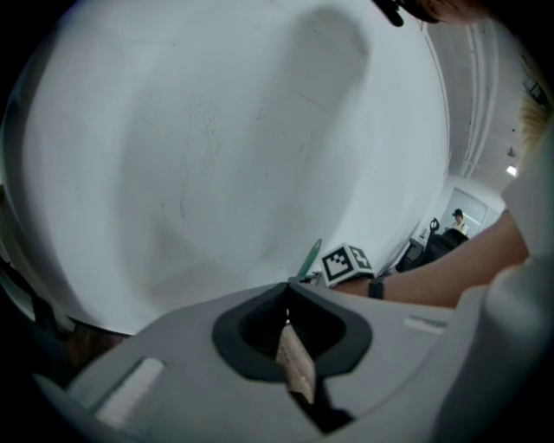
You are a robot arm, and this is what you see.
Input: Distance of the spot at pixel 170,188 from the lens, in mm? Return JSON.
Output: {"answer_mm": 183}
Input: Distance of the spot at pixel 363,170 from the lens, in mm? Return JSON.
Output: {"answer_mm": 344}
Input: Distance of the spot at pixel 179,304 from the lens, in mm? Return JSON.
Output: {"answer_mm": 321}
